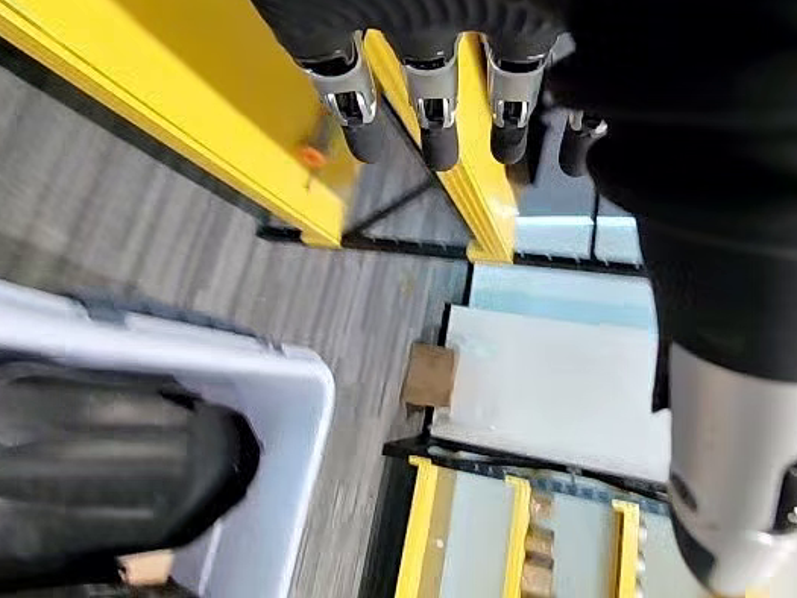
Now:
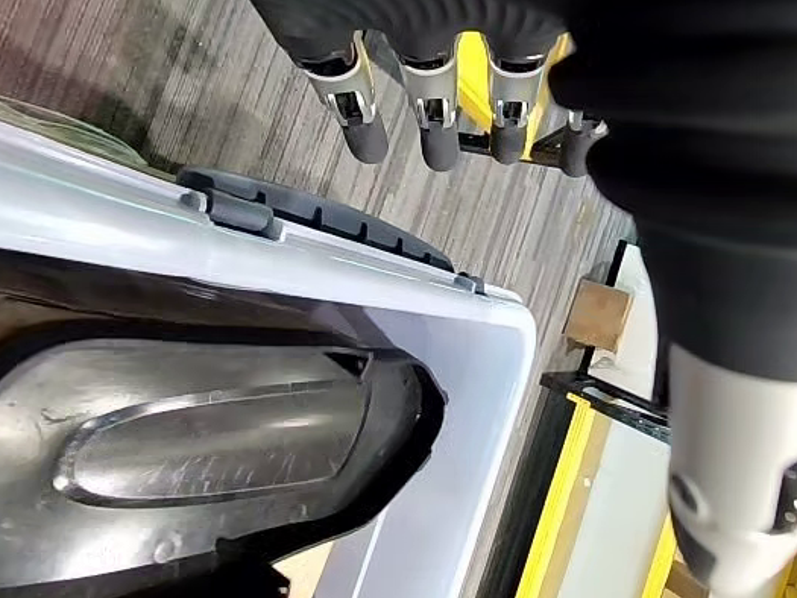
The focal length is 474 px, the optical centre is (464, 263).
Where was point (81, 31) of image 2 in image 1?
out of view
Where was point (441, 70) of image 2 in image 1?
on the gripper
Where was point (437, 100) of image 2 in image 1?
on the gripper
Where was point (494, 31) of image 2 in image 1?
on the gripper
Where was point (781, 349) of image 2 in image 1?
on the gripper
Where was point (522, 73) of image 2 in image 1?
on the gripper
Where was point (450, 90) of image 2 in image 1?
on the gripper
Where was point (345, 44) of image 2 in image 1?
on the gripper
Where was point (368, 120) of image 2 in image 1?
on the gripper
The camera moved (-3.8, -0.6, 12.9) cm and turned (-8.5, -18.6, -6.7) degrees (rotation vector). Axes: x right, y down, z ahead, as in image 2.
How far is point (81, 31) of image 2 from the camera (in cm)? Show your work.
Same point in image 1: out of view, so can't triangulate
Depth by eye ≈ 51.3 cm
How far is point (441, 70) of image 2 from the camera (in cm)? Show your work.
Same point in image 1: it moves with the camera, so can't triangulate
Depth by eye ≈ 17.6 cm
